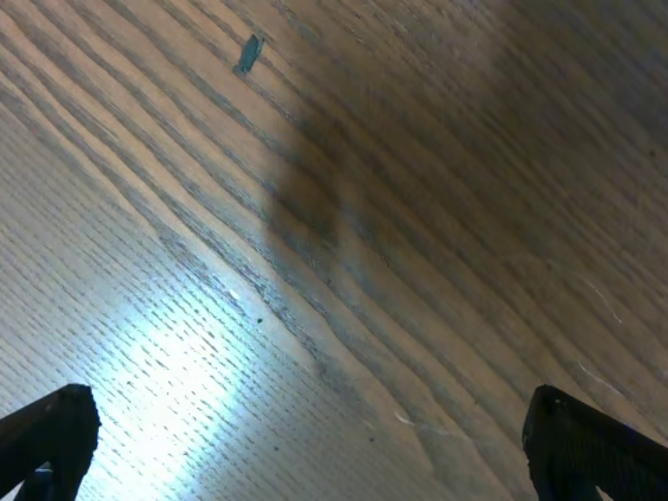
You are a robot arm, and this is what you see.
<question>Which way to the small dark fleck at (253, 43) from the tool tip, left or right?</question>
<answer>Left.</answer>
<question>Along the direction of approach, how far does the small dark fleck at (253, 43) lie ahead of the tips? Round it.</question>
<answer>Approx. 0.11 meters.</answer>
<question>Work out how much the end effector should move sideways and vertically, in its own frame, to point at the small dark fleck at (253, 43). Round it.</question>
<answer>Left: 0.02 meters and up: 0.07 meters.</answer>
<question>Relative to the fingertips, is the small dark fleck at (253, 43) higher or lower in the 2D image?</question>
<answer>Higher.</answer>
